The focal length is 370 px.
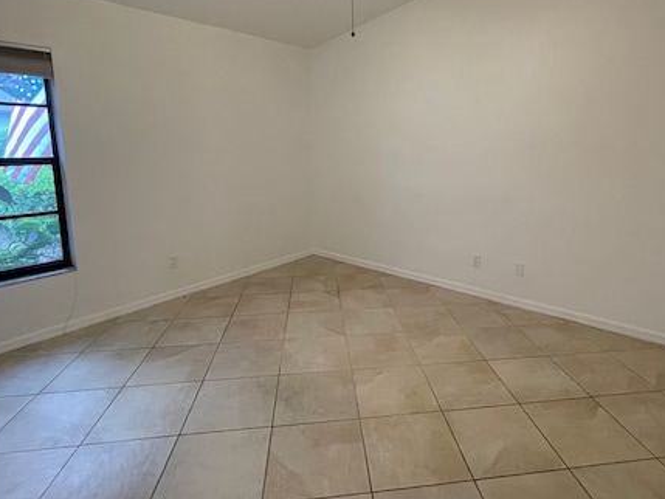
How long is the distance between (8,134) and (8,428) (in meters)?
1.85

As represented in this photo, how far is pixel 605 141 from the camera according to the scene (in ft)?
7.61

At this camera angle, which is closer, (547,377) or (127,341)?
(547,377)

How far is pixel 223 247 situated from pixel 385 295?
170 centimetres

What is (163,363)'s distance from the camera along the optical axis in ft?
8.60

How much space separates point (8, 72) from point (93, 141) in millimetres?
610

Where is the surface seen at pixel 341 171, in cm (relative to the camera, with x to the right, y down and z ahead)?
(15, -92, 418)

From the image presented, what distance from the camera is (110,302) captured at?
331 centimetres

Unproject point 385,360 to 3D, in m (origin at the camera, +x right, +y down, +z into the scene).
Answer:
(0.37, 0.69, 2.48)

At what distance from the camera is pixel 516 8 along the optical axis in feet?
8.27

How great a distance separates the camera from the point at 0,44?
248 cm

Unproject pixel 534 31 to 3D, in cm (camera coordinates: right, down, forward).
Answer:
(155, -167, 248)

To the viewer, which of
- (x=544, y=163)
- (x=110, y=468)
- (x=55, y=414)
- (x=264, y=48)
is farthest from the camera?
(x=264, y=48)

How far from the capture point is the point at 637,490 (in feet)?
4.85

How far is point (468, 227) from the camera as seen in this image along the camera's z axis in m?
3.24

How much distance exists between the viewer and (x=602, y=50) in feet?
7.21

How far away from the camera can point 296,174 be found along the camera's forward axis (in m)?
4.39

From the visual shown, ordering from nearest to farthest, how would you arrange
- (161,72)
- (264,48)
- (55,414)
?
(55,414), (161,72), (264,48)

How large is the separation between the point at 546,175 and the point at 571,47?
95 cm

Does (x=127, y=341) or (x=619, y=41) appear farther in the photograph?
(x=127, y=341)

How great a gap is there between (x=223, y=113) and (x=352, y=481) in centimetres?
320

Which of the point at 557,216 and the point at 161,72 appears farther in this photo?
the point at 161,72

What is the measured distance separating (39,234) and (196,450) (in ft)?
6.96
